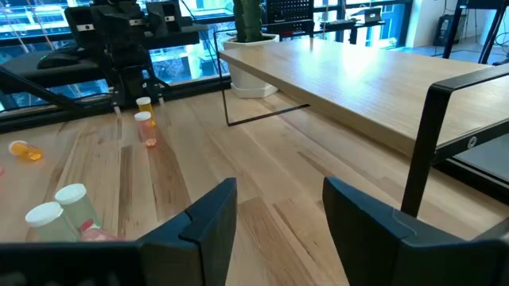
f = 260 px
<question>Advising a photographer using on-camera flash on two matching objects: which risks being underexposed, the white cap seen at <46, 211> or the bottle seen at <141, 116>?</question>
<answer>the bottle</answer>
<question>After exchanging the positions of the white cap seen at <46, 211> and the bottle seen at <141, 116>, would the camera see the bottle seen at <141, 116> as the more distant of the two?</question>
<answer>no</answer>
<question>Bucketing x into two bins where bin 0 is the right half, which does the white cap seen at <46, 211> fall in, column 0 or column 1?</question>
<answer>column 1</answer>
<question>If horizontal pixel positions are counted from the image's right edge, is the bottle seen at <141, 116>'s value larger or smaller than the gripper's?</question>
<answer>larger</answer>
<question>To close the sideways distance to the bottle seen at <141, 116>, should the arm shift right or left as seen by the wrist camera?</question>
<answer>left</answer>
